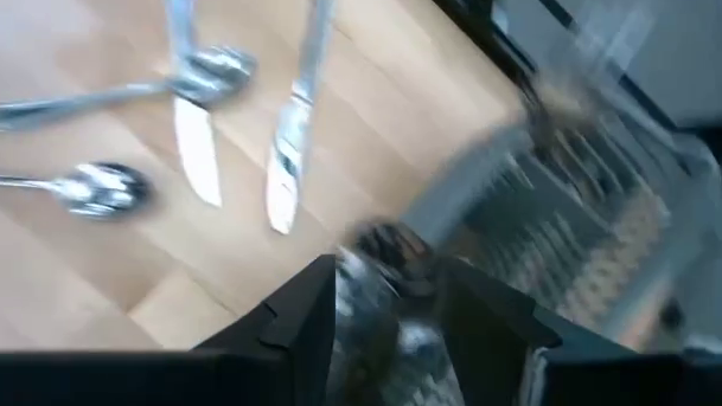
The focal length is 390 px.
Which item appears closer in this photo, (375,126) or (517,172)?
(517,172)

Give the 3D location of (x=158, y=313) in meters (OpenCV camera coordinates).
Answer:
(-0.142, 0.077, 0.265)

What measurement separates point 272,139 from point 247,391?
285 mm

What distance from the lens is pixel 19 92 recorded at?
0.863 feet

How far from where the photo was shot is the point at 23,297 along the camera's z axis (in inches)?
9.60

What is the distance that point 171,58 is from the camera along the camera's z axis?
297mm

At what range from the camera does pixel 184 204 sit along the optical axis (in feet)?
0.93

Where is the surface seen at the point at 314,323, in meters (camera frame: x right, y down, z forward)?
(-0.009, 0.023, 0.072)

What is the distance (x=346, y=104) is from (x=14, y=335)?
28.6 centimetres

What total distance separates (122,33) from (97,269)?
17.9 centimetres

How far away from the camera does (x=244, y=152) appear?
0.990 ft

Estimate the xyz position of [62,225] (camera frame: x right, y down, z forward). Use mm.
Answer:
(-205, 15, 257)

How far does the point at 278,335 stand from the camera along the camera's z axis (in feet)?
0.20

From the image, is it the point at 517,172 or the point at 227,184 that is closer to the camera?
the point at 517,172

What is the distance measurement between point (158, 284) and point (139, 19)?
0.20 m

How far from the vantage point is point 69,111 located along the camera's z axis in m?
0.27

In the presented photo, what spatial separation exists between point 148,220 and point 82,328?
0.08 m

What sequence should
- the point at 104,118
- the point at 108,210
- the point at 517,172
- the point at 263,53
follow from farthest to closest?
the point at 263,53 → the point at 104,118 → the point at 108,210 → the point at 517,172

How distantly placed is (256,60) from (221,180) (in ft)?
0.35

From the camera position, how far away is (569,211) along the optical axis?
0.774 feet

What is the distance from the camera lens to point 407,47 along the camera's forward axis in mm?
361

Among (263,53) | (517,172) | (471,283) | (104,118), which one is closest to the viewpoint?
(471,283)

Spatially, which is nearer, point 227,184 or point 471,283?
point 471,283
